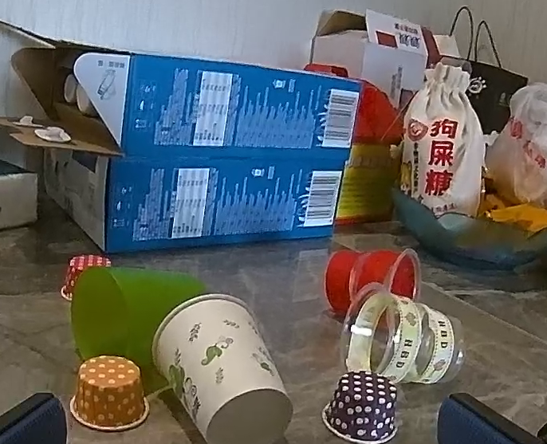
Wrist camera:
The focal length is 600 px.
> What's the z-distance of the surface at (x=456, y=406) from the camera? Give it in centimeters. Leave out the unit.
12.9
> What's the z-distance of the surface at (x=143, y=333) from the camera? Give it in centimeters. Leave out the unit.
37.0
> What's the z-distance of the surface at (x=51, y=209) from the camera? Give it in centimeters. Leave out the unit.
71.4
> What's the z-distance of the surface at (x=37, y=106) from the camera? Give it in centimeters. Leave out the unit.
75.3
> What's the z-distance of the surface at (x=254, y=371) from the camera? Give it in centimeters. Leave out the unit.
32.0
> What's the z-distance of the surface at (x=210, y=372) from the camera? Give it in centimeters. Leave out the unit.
32.0
